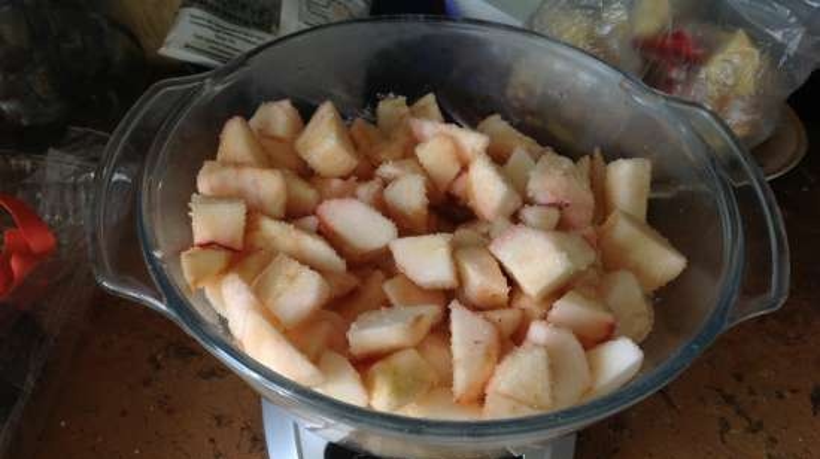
Side to side, the width of the bowl rim seen at x=459, y=426 is about 22.6 centimeters.
The scene depth at the chopped apple piece seen at x=264, y=336 is 52.6 centimeters.
The camera is separated from the bowl rim seen at x=459, y=426 by 48.6 centimeters.
